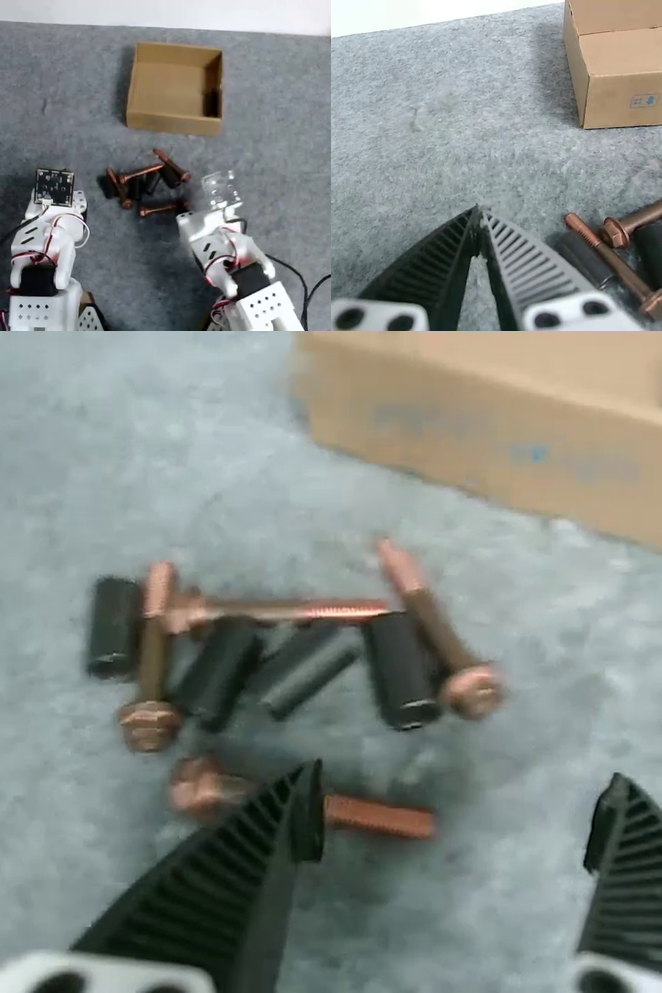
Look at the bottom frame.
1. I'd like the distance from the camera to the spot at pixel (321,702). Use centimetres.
Depth: 19.9 centimetres.
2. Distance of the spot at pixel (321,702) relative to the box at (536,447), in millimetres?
About 110 millimetres, straight-line.
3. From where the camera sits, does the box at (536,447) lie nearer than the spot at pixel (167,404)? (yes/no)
Yes
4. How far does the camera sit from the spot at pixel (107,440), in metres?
It's 0.271 metres away.
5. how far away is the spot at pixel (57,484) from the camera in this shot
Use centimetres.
26.2 centimetres, roughly.
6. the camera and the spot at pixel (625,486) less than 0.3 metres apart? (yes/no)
Yes
